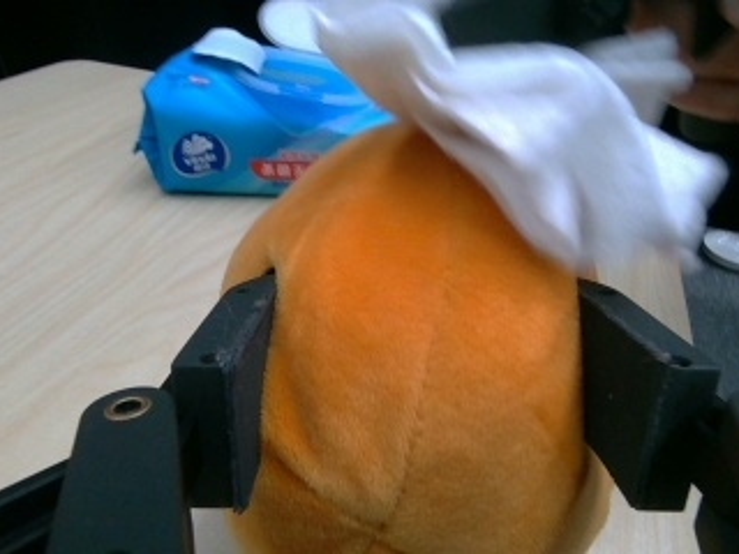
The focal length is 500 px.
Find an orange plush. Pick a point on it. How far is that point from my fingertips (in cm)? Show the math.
Where the fingertips would meet: pixel (416, 310), depth ~ 11.4 cm
Orange plush: pixel (426, 458), depth ~ 7.4 cm
Ahead = object depth - fingertip depth = 7.4 - 11.4 = -4.0 cm
Right of the fingertips ~ -0.2 cm
Down from the fingertips ~ 1.9 cm
Total distance = sqrt(ahead**2 + right**2 + down**2) = sqrt((-4.0)**2 + (-0.2)**2 + 1.9**2) = 4.4 cm
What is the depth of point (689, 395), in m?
0.07
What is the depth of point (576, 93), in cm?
8.4
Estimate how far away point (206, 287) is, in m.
0.26
